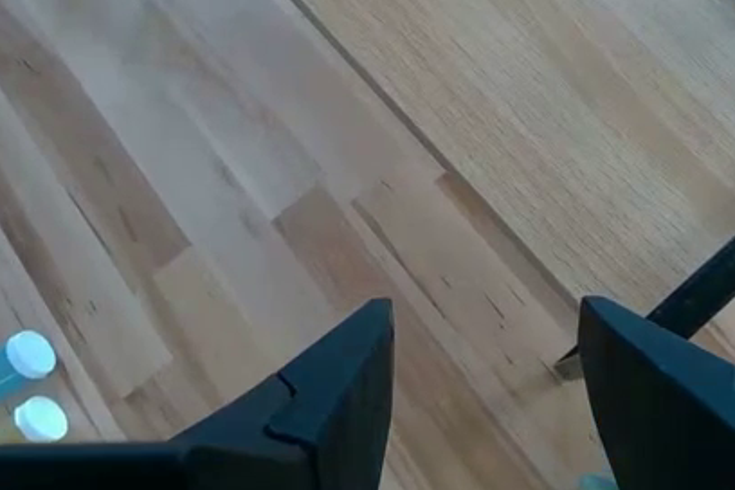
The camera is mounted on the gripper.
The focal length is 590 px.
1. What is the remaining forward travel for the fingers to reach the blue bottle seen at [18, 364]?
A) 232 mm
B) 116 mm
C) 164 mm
C
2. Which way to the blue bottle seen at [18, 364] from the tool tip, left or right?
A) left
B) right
A
